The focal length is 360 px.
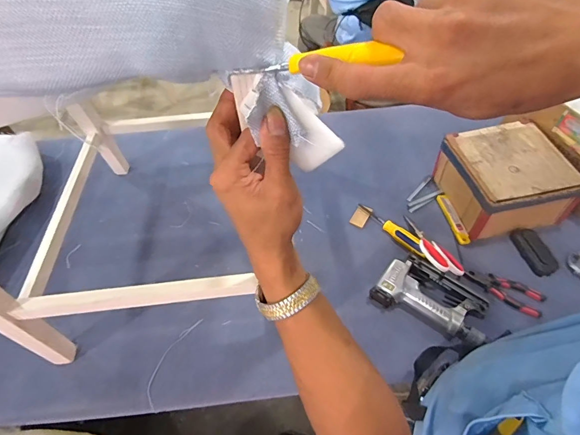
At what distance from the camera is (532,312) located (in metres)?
0.694

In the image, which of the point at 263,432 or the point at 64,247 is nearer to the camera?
the point at 64,247

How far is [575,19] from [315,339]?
28.2cm

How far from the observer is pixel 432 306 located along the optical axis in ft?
2.263

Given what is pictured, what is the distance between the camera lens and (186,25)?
0.242 m

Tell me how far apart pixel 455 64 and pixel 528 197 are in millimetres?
653

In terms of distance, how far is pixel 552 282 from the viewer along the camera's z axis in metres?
0.726

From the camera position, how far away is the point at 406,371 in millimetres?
657

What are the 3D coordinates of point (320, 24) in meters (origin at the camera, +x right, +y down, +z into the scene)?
(0.161, -0.998, 1.897)

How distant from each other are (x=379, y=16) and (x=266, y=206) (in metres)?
0.154

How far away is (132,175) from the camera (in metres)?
0.990

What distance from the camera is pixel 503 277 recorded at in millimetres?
738

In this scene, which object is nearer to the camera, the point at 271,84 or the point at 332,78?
the point at 332,78

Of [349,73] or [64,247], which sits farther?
[64,247]

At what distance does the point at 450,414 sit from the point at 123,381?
547 millimetres

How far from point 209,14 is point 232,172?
0.367 ft

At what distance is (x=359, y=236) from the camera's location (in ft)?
2.705

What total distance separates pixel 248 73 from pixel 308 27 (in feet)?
6.174

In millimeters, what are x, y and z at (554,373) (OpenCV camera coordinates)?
(224, 132, 297)

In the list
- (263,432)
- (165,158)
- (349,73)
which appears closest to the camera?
(349,73)

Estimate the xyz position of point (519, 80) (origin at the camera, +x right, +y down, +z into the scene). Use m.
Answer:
(0.121, -0.072, 0.189)

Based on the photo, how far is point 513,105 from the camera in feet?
0.659

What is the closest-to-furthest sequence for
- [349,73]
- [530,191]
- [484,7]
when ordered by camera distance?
[484,7] < [349,73] < [530,191]
